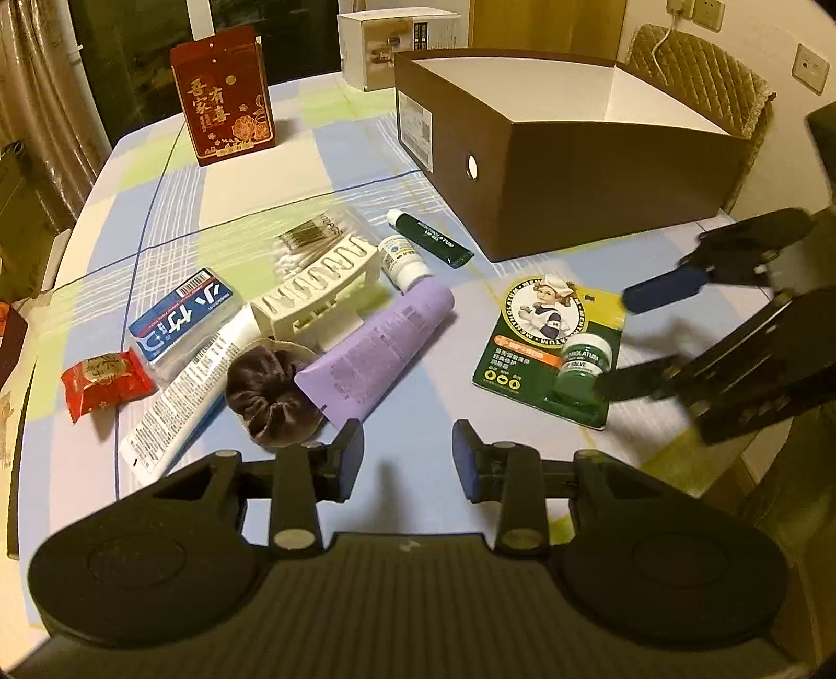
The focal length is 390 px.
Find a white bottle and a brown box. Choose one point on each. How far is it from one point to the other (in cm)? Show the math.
White bottle: pixel (402, 262), depth ≈ 26.9 cm
Brown box: pixel (547, 152), depth ≈ 22.9 cm
Gap in the image plane ≈ 12.1 cm
Depth gap = 26.9 - 22.9 = 4.0 cm
Distance = √(gap in the image plane² + depth gap²) = √(12.1² + 4.0²) = 12.7 cm
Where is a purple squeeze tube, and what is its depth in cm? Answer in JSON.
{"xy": [346, 380], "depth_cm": 21.6}
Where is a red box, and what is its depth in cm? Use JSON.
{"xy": [219, 71], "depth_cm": 33.6}
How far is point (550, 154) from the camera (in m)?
0.23
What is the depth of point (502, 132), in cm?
21.9
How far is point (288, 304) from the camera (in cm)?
22.0
